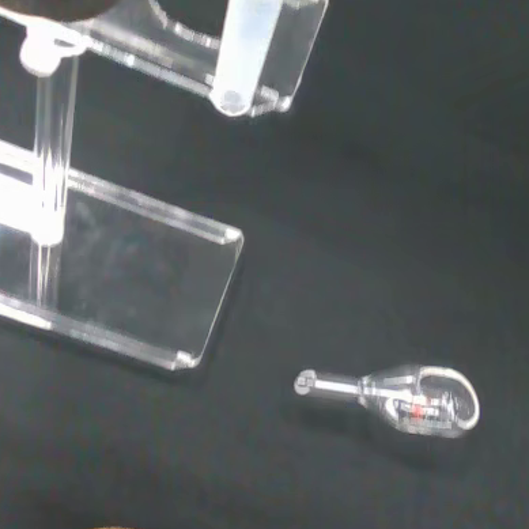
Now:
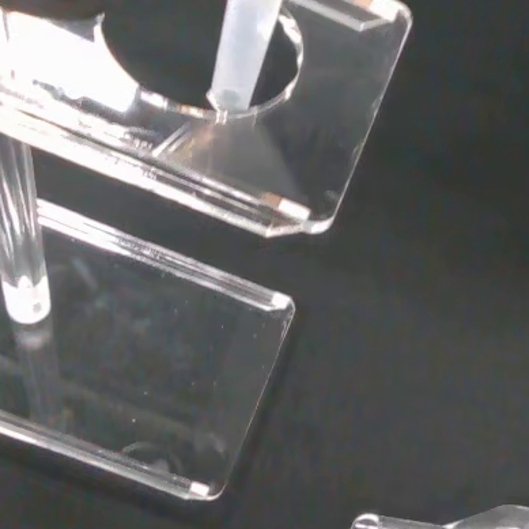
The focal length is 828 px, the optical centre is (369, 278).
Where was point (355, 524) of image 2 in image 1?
[298, 378]
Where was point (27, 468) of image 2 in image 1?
[54, 342]
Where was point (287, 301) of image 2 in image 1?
[238, 234]
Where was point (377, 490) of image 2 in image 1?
[310, 362]
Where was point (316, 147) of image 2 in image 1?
[276, 67]
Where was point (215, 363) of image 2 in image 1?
[186, 276]
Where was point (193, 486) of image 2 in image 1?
[179, 354]
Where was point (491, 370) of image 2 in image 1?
[391, 286]
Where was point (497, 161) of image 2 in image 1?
[389, 144]
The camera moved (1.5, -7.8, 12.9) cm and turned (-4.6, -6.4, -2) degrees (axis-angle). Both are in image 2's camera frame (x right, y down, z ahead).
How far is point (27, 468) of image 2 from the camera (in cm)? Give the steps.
Same point in image 1: (54, 342)
Lens distortion: small
With the camera's turn undone = (54, 342) rotated by (4.6, 6.4, 2) degrees = (156, 265)
Shift in y = 265 − 468 = -203 px
Pixels from centre = 265 − 278 = -13 px
Depth = (focal length × move down − pixels from centre × move ahead) / shift = (828 × (-7.8) − (-13) × 12.9) / (-203) = (-6458.4 − (-167.7)) / (-203) = -6290.7 / (-203) = 31.0 cm
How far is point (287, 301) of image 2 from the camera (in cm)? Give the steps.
Same point in image 1: (238, 234)
Lens distortion: small
With the camera's turn undone = (238, 234) rotated by (4.6, 6.4, 2) degrees = (334, 165)
Shift in y = 165 − 301 = -136 px
Pixels from centre = 165 − 278 = -113 px
Depth = (focal length × move down − pixels from centre × move ahead) / shift = (828 × (-7.8) − (-113) × 12.9) / (-136) = (-6458.4 − (-1457.7)) / (-136) = -5000.7 / (-136) = 36.8 cm
